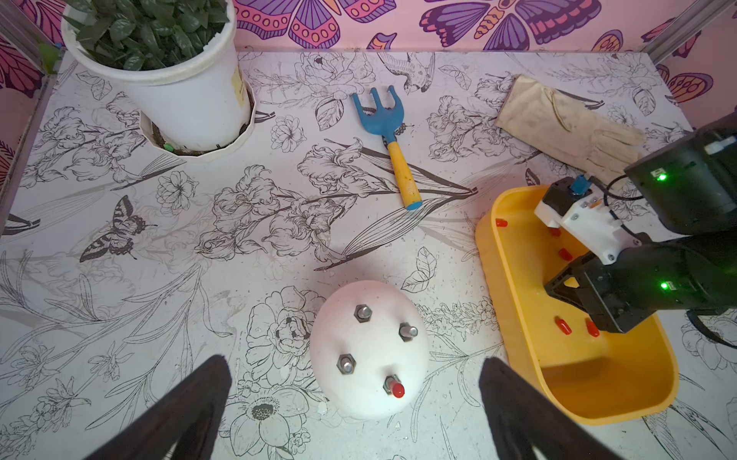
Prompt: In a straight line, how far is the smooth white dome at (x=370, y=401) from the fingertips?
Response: roughly 0.141 m

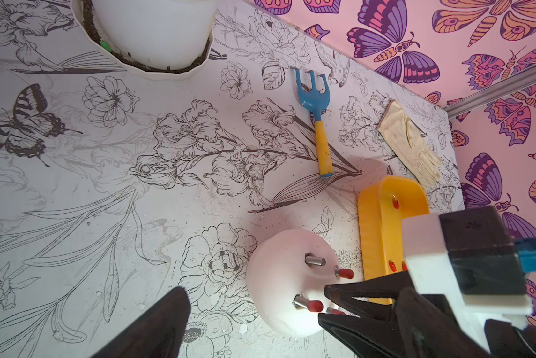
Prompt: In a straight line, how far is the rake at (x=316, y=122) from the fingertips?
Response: roughly 0.361 m

